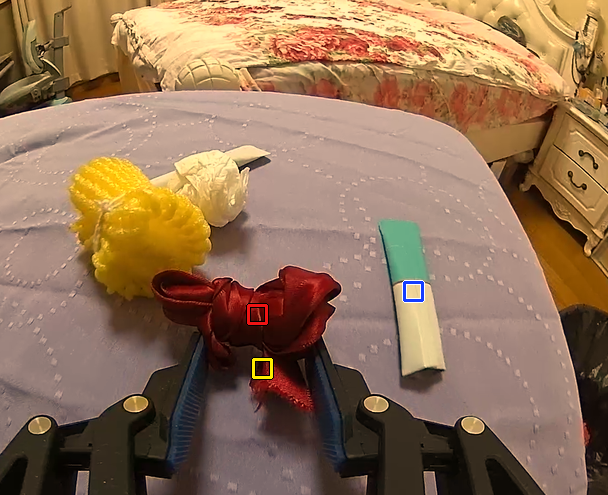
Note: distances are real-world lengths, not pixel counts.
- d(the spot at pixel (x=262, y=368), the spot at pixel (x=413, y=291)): 0.079 m
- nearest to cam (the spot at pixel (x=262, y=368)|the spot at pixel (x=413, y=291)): the spot at pixel (x=262, y=368)
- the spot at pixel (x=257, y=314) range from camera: 0.106 m
